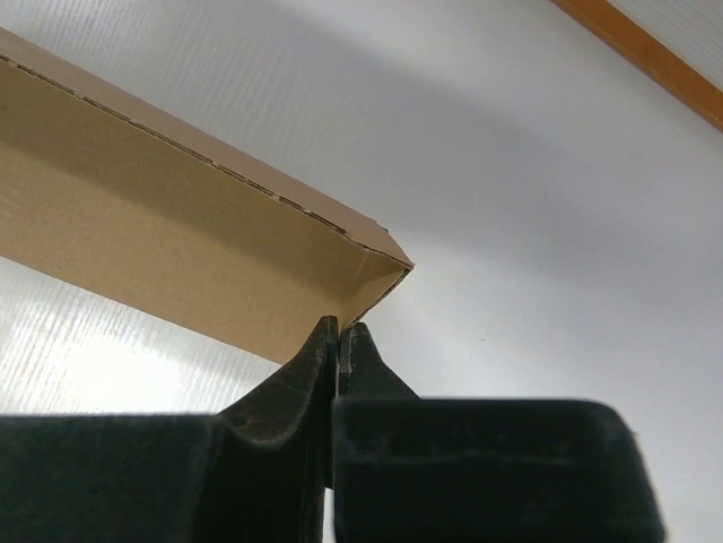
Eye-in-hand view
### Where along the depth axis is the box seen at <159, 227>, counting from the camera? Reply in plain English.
From the viewpoint of this photo, the box seen at <159, 227> is 157 mm away.

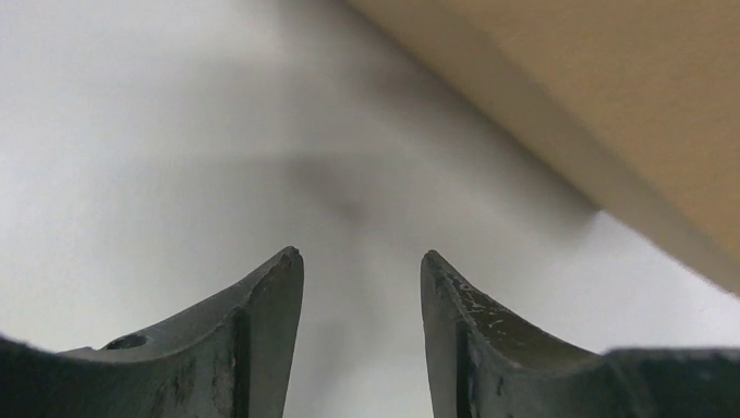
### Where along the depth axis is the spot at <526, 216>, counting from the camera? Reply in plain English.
From the viewpoint of this photo, the spot at <526, 216> is 266 mm away.

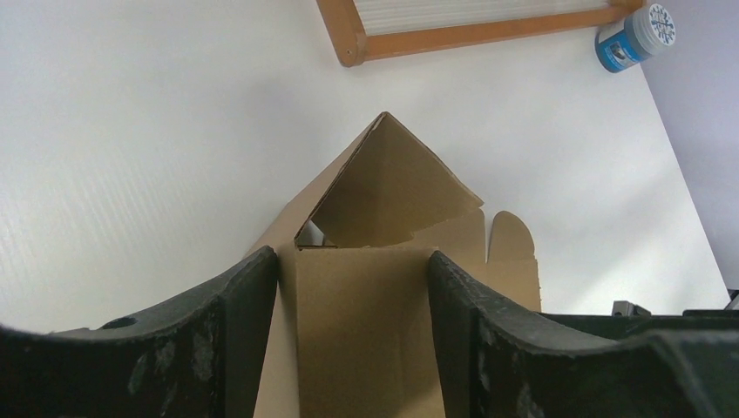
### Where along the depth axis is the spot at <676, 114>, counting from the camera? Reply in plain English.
From the viewpoint of this photo, the spot at <676, 114> is 599 mm away.

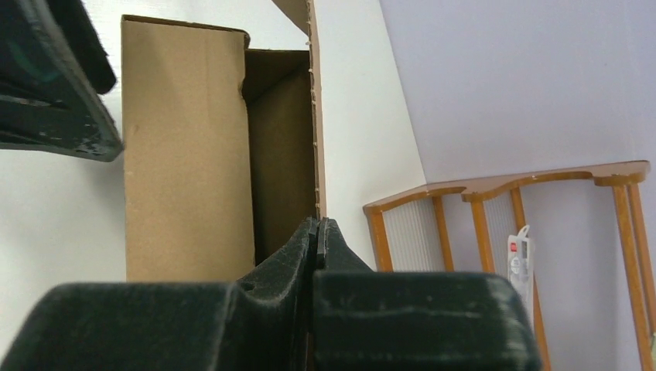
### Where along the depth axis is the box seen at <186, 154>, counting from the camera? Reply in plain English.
From the viewpoint of this photo, the box seen at <186, 154> is 165 mm away.

